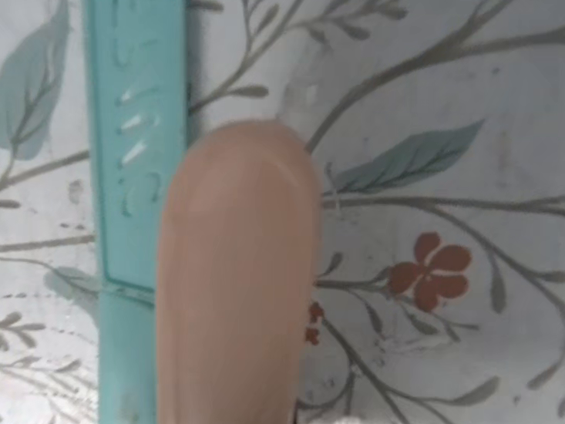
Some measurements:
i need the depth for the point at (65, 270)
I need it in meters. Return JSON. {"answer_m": 0.115}
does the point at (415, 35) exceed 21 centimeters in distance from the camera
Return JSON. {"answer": false}
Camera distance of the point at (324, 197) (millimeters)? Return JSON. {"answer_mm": 112}
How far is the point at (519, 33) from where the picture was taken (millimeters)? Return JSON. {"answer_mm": 108}
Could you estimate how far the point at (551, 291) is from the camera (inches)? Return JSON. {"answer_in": 4.5}
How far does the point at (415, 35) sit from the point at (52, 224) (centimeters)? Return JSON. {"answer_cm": 8.4}
